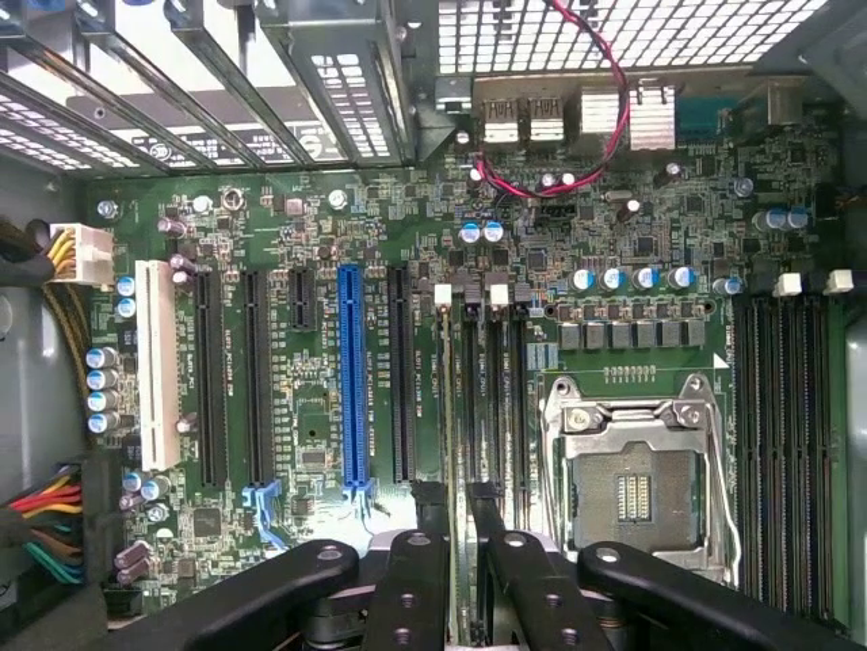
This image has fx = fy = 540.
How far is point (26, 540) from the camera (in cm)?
18.6
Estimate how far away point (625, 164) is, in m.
0.217
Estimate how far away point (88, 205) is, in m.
0.230
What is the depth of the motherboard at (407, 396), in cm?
22.8
